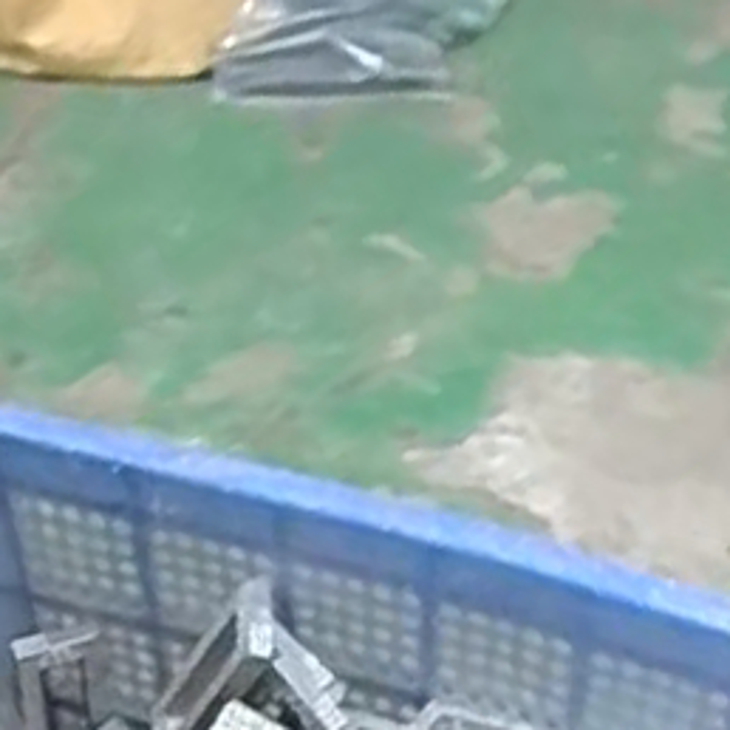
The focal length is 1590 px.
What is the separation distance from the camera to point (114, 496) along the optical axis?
0.703 m

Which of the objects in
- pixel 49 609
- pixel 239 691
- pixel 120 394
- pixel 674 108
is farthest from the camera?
pixel 674 108

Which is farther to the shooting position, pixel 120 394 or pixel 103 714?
pixel 120 394

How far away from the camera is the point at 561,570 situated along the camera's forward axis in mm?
639

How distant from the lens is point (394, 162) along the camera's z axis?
4.435 feet

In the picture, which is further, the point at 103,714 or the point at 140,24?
the point at 140,24

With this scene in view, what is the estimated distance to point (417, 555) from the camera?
0.659 meters

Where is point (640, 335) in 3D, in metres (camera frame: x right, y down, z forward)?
(0.206, -0.022, 1.189)

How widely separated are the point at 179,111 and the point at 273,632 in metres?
0.794

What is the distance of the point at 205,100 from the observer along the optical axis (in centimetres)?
140.8

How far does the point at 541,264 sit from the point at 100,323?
1.139ft

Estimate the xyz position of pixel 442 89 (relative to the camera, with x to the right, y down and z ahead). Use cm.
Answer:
(7.0, -24.6, 144.3)

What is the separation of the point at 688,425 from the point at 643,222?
251mm

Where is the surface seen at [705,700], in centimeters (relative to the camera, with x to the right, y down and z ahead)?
(14.1, 13.8, 64.7)

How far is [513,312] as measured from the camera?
1212 millimetres

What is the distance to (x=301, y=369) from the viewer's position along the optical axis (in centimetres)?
114.6

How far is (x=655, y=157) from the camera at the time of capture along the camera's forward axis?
4.549 ft

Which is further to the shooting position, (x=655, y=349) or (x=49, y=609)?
(x=655, y=349)

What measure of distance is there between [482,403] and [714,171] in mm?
367

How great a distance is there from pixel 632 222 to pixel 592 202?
0.133 feet

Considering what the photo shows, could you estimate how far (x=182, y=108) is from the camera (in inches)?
54.98

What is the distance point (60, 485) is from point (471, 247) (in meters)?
0.612

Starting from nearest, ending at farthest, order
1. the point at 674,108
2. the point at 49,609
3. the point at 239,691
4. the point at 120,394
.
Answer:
1. the point at 239,691
2. the point at 49,609
3. the point at 120,394
4. the point at 674,108
